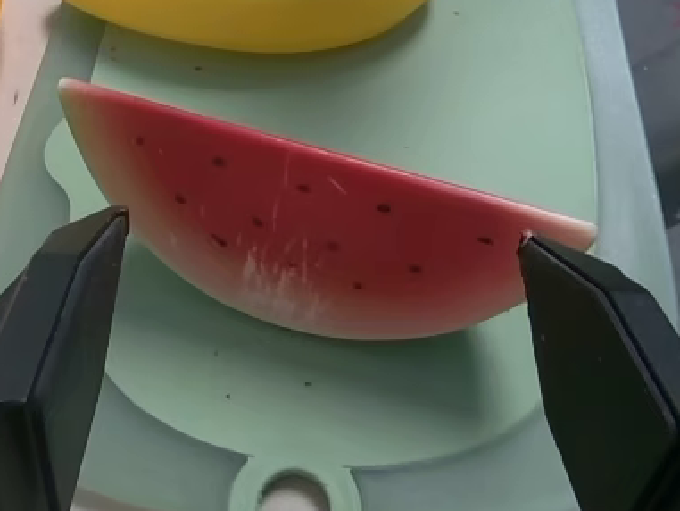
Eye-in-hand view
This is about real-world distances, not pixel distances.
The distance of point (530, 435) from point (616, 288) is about 10.0 centimetres.
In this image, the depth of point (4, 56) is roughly 26.3 centimetres.
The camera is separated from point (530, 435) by 19.5 centimetres.
